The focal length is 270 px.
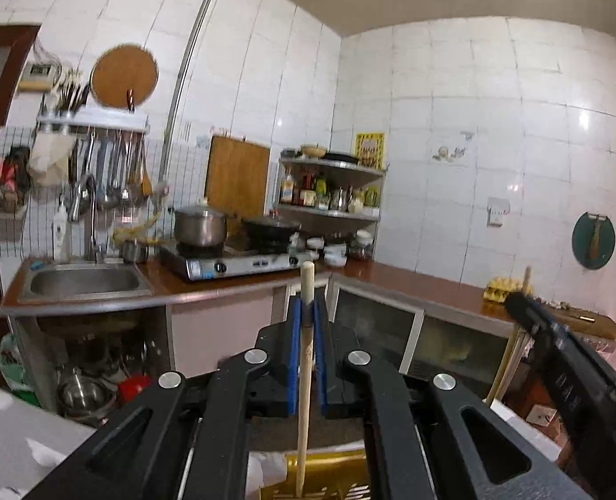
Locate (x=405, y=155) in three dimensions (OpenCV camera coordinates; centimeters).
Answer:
(68.6, -66.0, 177.5)

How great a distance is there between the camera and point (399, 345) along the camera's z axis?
1.29 metres

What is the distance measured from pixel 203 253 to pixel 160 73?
999 millimetres

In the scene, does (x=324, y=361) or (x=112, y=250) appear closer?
(x=324, y=361)

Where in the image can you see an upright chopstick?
(304, 381)

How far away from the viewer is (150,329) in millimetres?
942

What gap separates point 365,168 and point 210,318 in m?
1.34

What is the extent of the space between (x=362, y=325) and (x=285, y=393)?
1460 millimetres

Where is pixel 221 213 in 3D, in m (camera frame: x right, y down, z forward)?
(-0.375, -0.156, 1.151)

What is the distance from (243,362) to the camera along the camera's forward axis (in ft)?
0.26

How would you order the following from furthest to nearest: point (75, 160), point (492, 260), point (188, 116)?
point (492, 260) > point (188, 116) > point (75, 160)

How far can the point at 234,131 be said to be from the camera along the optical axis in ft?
5.00

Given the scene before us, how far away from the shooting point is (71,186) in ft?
2.86

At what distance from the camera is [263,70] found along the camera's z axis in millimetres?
1550

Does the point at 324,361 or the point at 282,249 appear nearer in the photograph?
the point at 324,361

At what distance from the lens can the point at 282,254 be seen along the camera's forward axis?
137.3 cm

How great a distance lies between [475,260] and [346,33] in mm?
2210

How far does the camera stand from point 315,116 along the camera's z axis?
2.00 meters
